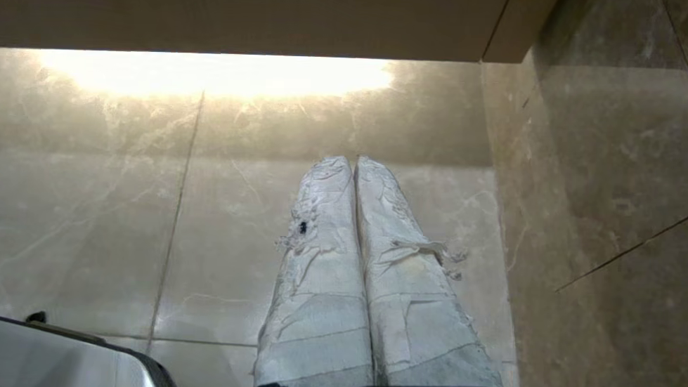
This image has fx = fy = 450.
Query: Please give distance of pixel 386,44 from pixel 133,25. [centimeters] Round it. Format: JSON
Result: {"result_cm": 35}
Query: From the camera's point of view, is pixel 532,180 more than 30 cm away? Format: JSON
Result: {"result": true}
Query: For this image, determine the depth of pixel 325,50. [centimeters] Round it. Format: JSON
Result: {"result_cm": 64}
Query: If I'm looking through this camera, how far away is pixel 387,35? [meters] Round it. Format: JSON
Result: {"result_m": 0.62}
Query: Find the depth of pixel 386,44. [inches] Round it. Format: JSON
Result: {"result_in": 25}
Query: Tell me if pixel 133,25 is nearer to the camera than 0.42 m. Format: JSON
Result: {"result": false}
